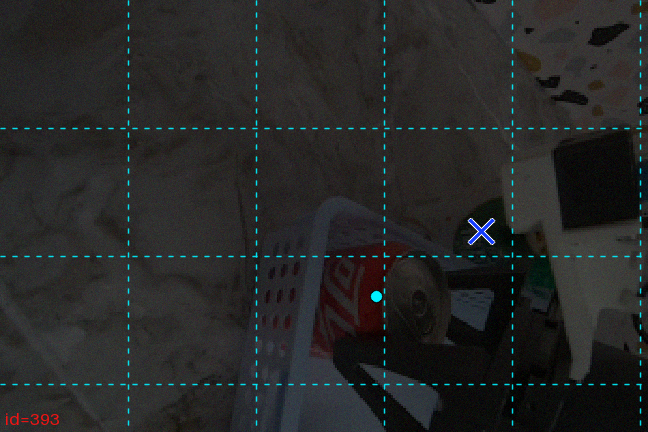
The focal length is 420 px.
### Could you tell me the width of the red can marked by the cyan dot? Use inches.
I'd put it at 1.8 inches.

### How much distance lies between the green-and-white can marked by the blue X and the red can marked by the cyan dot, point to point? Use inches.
roughly 5.9 inches

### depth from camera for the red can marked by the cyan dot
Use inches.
8.2 inches.

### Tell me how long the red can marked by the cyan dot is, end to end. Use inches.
Somewhere around 2.8 inches.

